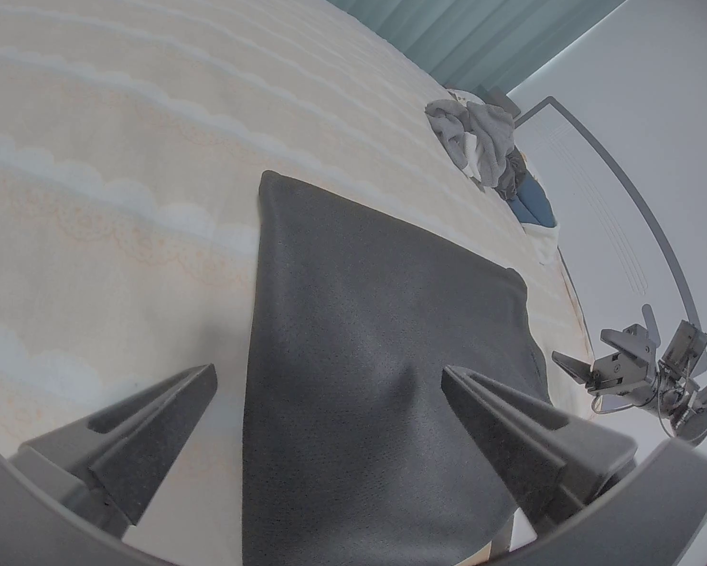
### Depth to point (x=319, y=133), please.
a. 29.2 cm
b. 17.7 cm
b.

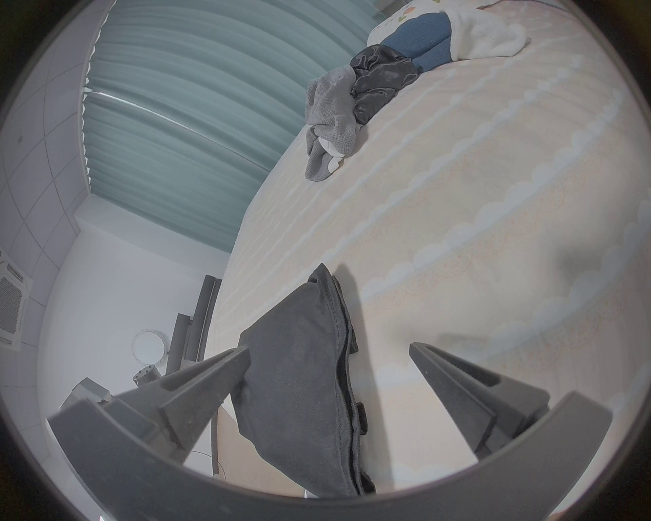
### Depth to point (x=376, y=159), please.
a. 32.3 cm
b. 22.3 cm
b.

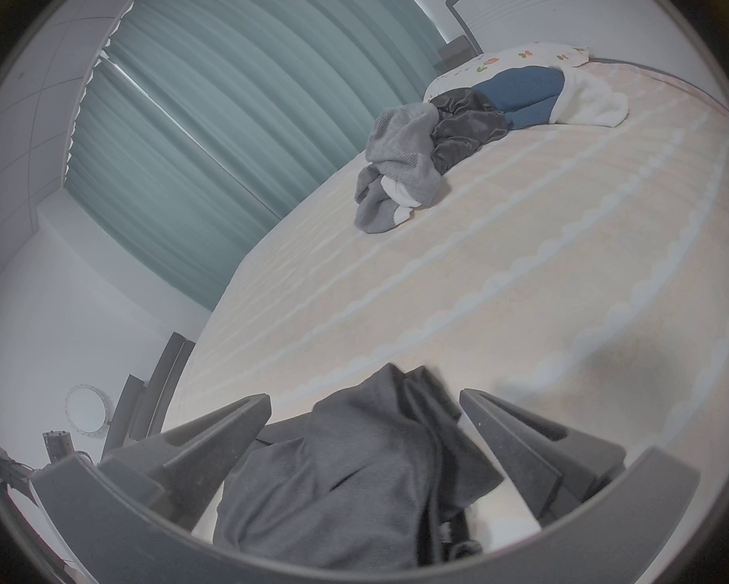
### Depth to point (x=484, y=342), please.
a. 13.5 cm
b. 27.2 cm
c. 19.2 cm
a.

